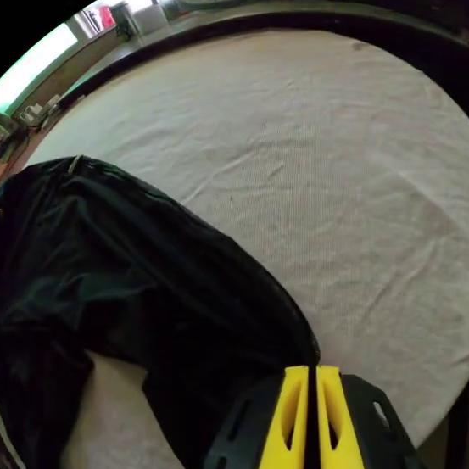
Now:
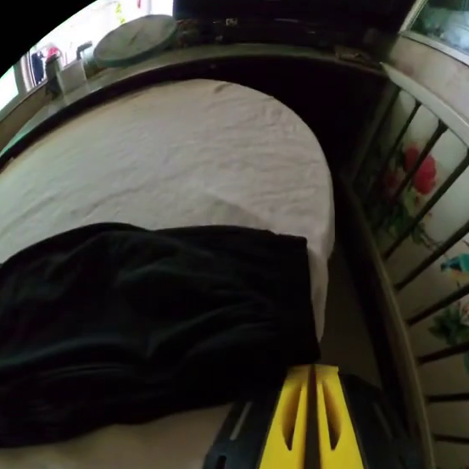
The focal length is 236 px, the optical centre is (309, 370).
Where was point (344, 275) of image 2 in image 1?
hidden
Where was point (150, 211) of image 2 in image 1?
[327, 177]
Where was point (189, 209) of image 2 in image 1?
[377, 189]
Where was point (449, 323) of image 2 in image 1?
out of view
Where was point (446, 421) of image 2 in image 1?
out of view
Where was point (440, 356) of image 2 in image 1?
out of view
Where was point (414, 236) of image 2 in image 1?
out of view
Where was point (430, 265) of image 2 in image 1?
out of view
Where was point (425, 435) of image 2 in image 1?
out of view
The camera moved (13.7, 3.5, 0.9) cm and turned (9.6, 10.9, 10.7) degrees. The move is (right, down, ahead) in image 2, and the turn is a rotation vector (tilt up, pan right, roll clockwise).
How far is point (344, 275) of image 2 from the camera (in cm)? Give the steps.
Match in image 1: hidden, so can't triangulate
Depth by eye ≈ 110.5 cm
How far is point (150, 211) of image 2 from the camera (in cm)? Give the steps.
Match in image 1: (327, 177)
Lens distortion: too large to triangulate
Depth by eye ≈ 20.8 cm
